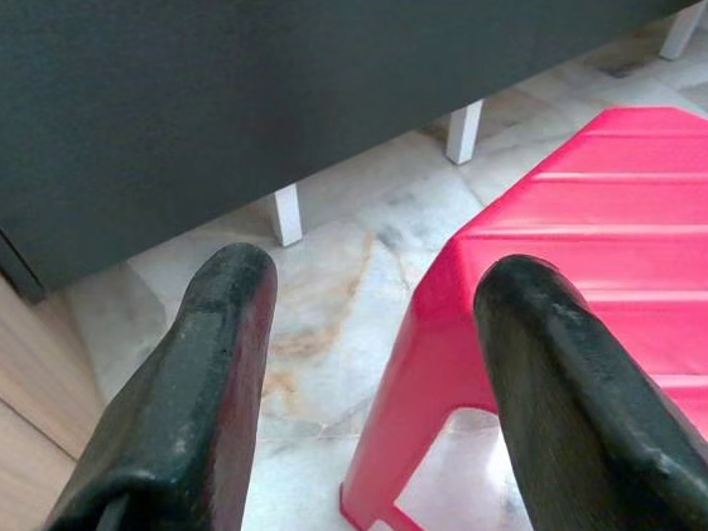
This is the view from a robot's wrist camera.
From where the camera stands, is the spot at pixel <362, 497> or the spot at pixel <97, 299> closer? the spot at pixel <362, 497>
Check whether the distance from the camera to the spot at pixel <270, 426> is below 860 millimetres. yep
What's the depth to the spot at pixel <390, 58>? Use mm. 629 millimetres
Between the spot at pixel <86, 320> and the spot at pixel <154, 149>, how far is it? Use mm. 403 millimetres
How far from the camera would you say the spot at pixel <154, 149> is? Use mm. 519 millimetres
